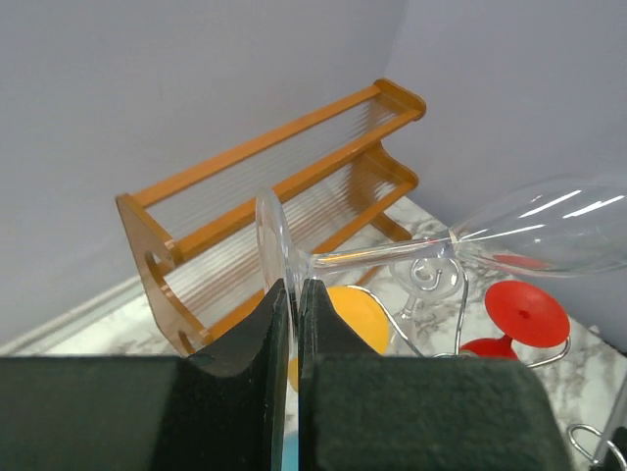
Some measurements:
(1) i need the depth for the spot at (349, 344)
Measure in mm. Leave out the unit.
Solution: 84
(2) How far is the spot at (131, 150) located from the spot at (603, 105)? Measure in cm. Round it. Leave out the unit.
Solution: 74
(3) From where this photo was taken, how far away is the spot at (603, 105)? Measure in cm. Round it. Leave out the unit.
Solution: 62
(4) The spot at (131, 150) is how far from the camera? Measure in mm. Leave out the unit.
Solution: 531
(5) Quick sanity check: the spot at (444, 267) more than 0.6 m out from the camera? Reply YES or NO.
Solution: NO
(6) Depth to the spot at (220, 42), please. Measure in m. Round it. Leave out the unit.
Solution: 0.53
